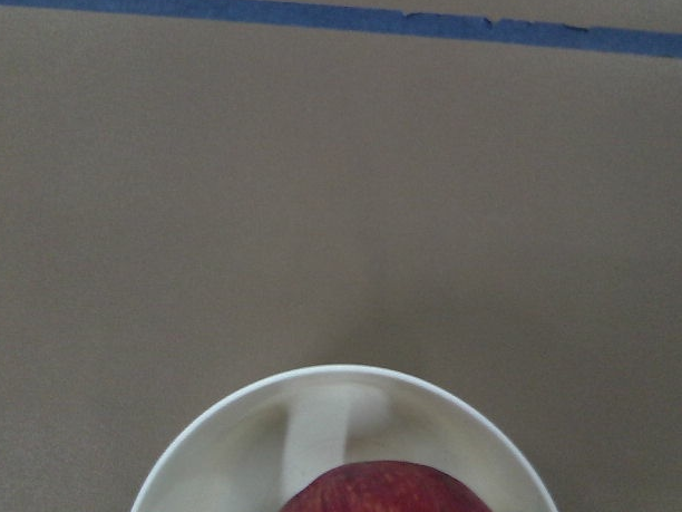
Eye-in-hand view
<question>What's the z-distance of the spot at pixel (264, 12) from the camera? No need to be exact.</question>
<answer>Approx. 20 cm</answer>
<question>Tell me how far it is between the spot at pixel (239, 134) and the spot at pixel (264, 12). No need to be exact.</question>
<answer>Approx. 5 cm</answer>
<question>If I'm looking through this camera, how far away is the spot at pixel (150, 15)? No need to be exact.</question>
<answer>Approx. 21 cm</answer>
